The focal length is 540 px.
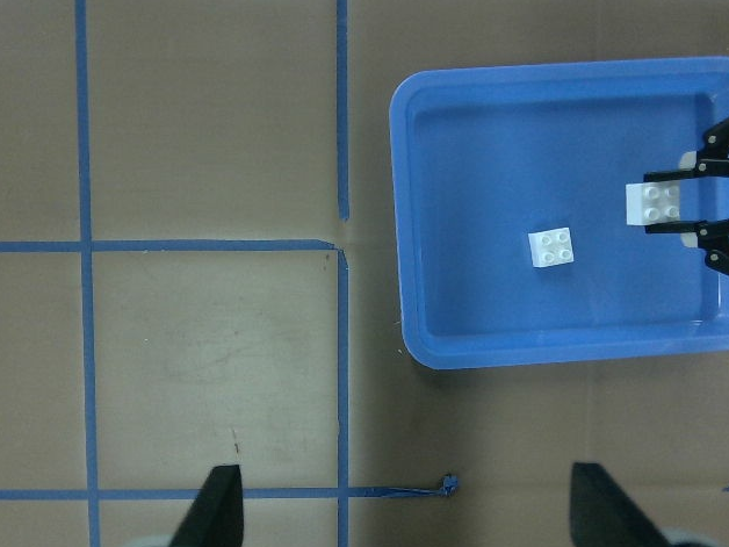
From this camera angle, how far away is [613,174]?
1.668 ft

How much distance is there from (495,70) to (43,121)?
0.414 m

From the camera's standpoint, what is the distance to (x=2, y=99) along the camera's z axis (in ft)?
1.634

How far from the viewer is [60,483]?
516 mm

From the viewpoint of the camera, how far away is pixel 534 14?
0.502 m

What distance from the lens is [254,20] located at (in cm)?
49.9

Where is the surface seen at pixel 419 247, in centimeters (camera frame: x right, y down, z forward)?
(5.2, -2.4, 50.7)

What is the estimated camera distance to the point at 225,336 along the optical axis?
0.512 m

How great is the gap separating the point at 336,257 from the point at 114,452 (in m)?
0.283

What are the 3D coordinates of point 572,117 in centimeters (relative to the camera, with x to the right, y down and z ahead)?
(19.5, -14.6, 50.5)

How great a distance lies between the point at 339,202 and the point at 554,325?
23.6 cm

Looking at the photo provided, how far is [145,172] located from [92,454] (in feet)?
0.899

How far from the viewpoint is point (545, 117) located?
50.5 cm

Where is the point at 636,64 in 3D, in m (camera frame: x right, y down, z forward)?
(0.239, -0.184, 0.472)

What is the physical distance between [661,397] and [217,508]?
516 mm

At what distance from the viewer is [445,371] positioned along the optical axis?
516mm

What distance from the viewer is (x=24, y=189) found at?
0.502 m

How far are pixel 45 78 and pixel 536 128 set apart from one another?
1.503 ft
